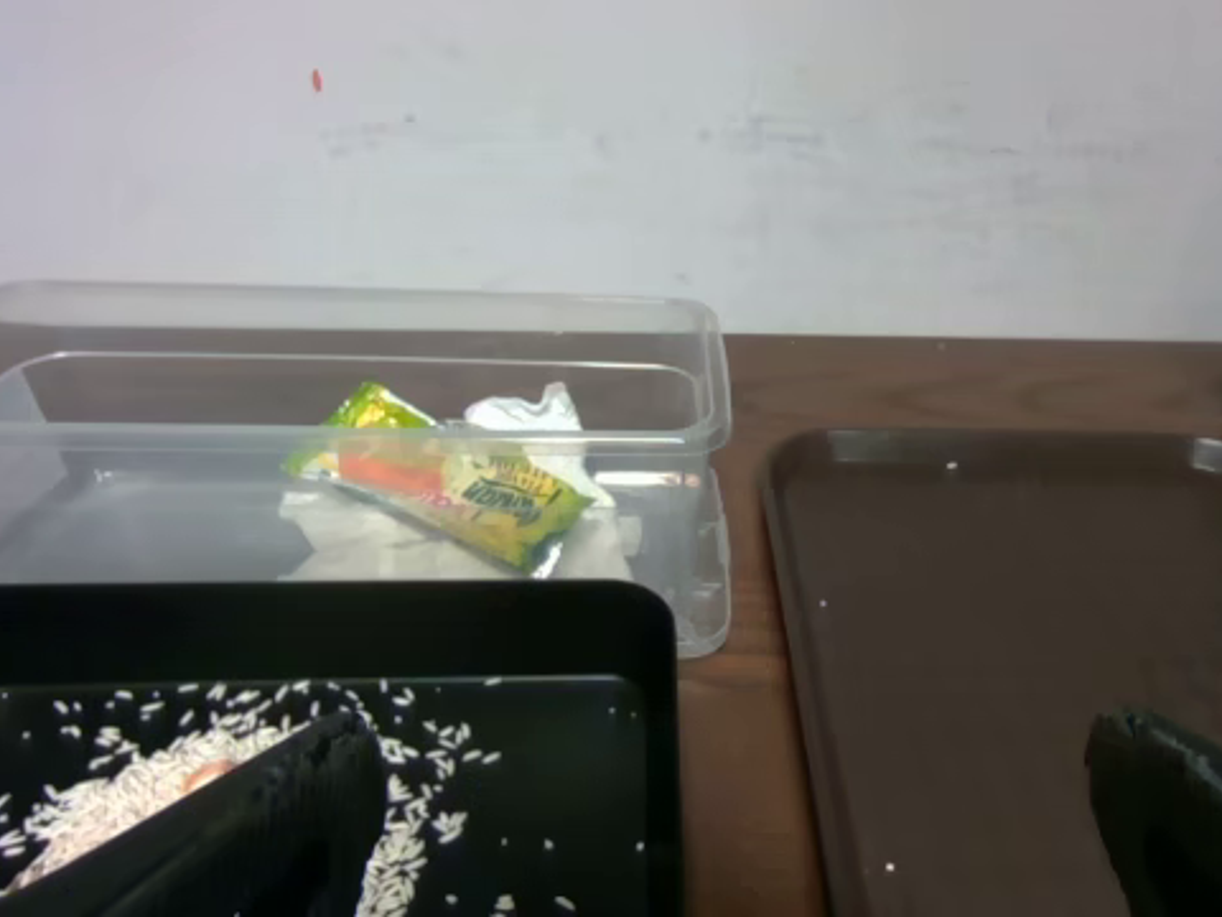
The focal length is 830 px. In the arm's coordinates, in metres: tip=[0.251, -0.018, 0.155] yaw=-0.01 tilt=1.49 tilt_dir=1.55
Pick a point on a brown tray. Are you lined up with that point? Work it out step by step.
Brown tray: at (1034, 582)
Going straight down, the gripper lands: below the image
Error right in the image ≈ 0.156 m
Error up in the image ≈ 0.239 m
Image right, in the arm's axes = (cos(yaw), sin(yaw)) = (cos(-0.01), sin(-0.01)) = (1.000, -0.010)
Image up, in the arm's axes = (-sin(yaw), cos(yaw)) = (0.010, 1.000)
Move = error right · image right + error up · image up = 0.156 · (1.000, -0.010) + 0.239 · (0.010, 1.000) = (0.158, 0.237) m
Target = tip + move = (0.251, -0.018) + (0.158, 0.237) = (0.409, 0.219) m
Length of the move = √(0.158² + 0.237²) = 0.285 m
Lined up (within 0.02 m)? 0.285 ≥ 0.02, so no
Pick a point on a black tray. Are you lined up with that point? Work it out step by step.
Black tray: at (21, 648)
Going straight down, the gripper lands: below the image
Error right in the image ≈ -0.246 m
Error up in the image ≈ 0.154 m
Image right, in the arm's axes = (cos(yaw), sin(yaw)) = (cos(-0.01), sin(-0.01)) = (1.000, -0.010)
Image up, in the arm's axes = (-sin(yaw), cos(yaw)) = (0.010, 1.000)
Move = error right · image right + error up · image up = -0.246 · (1.000, -0.010) + 0.154 · (0.010, 1.000) = (-0.244, 0.156) m
Target = tip + move = (0.251, -0.018) + (-0.244, 0.156) = (0.007, 0.138) m
Length of the move = √((-0.244)² + 0.156²) = 0.290 m
Lined up (within 0.02 m)? 0.290 ≥ 0.02, so no
